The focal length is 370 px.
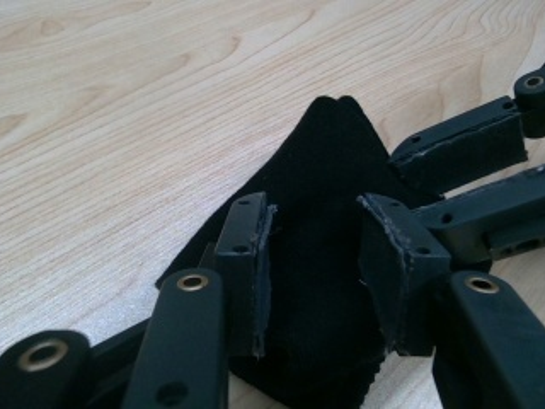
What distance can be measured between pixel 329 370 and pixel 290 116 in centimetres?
12.2

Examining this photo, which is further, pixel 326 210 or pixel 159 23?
pixel 159 23

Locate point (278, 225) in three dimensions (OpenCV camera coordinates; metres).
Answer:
(0.002, 0.006, 0.102)

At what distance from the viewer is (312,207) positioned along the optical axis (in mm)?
101

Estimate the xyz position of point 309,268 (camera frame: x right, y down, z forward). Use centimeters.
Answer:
(1.0, 1.7, 9.7)

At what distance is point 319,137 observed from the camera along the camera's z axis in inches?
4.24

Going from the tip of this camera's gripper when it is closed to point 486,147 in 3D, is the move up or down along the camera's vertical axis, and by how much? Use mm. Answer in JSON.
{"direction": "up", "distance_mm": 25}

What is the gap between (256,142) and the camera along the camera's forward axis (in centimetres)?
16.6

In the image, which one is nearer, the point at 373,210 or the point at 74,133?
the point at 373,210

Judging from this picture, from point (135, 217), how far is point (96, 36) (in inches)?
4.71

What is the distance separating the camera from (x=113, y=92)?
6.82 inches

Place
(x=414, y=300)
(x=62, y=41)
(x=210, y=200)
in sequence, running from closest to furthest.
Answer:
(x=414, y=300)
(x=210, y=200)
(x=62, y=41)

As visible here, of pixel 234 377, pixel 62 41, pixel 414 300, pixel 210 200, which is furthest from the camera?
pixel 62 41

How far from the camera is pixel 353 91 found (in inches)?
7.70

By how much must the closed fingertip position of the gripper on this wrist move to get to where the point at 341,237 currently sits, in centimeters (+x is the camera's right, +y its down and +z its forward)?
(0.7, 0.1, -1.4)

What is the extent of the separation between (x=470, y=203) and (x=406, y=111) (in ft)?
0.36

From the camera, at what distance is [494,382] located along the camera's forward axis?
4.9cm

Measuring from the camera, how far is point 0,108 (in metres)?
0.16

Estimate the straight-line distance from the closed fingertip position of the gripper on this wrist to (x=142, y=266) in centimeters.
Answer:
5.9

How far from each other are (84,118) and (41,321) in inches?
3.51

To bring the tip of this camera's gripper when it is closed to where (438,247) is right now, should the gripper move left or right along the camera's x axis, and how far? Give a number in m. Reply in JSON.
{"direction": "right", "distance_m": 0.020}

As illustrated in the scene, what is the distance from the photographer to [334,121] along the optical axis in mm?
106

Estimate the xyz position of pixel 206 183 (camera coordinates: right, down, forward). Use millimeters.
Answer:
(-26, -9, 149)

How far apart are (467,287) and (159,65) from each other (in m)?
0.18

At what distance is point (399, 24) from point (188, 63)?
0.15m

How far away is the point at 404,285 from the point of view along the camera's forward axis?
7.1cm

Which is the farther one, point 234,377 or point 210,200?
point 210,200
